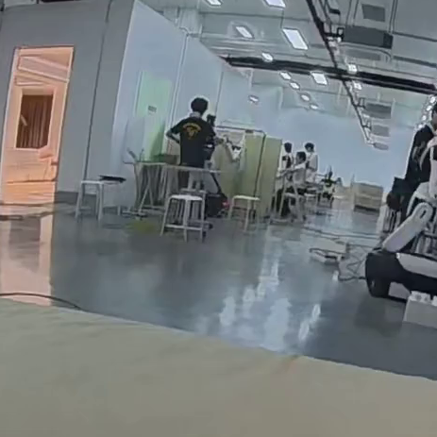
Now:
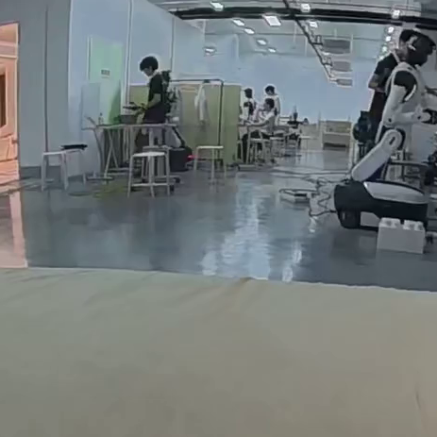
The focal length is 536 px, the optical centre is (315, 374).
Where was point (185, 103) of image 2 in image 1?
[225, 150]
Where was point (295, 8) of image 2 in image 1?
[343, 69]
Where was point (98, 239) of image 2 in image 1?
[124, 275]
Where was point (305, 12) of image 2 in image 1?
[351, 74]
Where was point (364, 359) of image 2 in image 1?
out of view
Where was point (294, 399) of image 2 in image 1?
out of view
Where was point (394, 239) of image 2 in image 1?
[422, 314]
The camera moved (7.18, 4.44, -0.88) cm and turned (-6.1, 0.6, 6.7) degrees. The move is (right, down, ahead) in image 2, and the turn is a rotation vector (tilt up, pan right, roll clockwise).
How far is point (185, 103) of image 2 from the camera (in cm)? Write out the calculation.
Match in image 1: (225, 150)
Lens distortion: too large to triangulate
Depth ≈ 590.6 cm
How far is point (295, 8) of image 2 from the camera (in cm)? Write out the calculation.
Match in image 1: (343, 69)
Lens distortion: too large to triangulate
Depth ≈ 583.4 cm
